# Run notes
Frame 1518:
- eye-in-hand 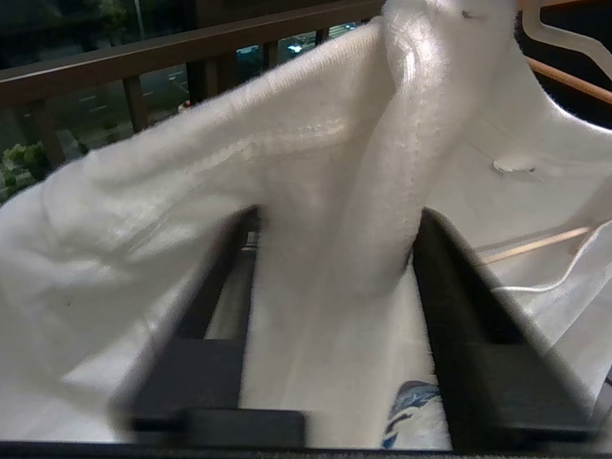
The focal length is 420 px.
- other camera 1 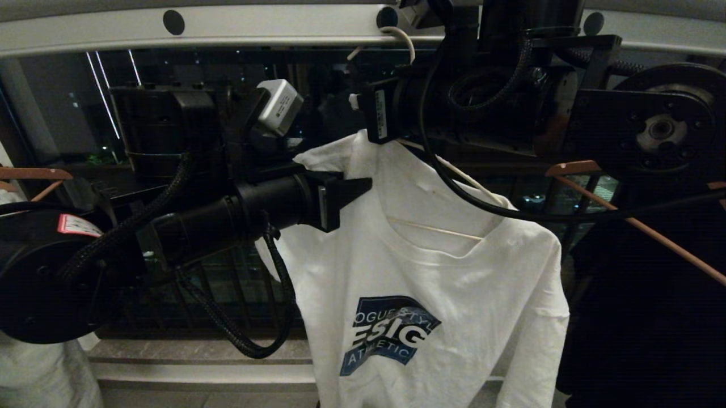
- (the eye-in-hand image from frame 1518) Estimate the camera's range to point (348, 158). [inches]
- 4.9 inches
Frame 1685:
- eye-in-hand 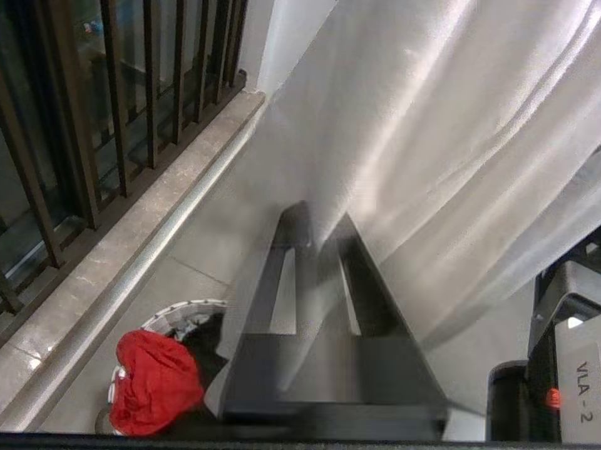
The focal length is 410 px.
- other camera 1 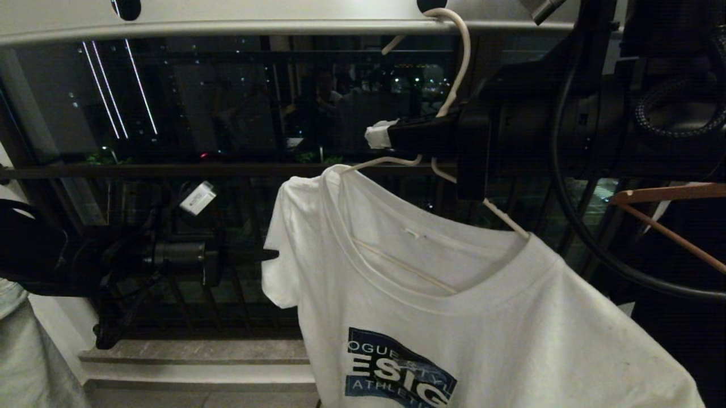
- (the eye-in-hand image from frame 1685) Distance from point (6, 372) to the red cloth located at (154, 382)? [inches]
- 11.6 inches
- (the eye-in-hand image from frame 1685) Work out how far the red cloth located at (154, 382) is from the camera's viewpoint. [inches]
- 30.1 inches
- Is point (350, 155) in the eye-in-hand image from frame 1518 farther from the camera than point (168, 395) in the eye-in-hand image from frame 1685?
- no
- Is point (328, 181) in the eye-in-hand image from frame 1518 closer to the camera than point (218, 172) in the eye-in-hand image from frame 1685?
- yes
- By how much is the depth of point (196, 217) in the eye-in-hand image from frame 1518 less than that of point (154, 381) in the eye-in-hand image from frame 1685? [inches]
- 25.2 inches
